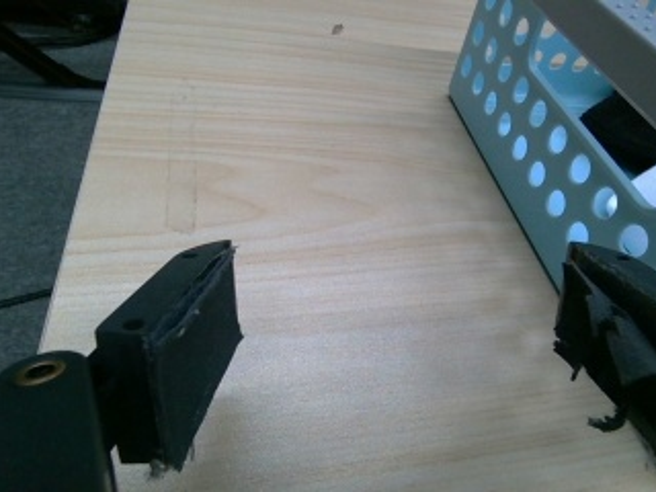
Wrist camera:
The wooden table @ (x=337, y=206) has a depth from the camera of 173 millimetres.
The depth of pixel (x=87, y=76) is 1228 millimetres.
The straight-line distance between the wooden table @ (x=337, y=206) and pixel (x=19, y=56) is 1275 millimetres.
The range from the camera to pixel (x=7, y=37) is 1086 millimetres.
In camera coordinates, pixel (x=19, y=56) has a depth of 1115 millimetres.
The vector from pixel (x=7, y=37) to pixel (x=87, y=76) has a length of 179 millimetres.
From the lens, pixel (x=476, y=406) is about 129 millimetres away.
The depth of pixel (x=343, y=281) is 151 millimetres.
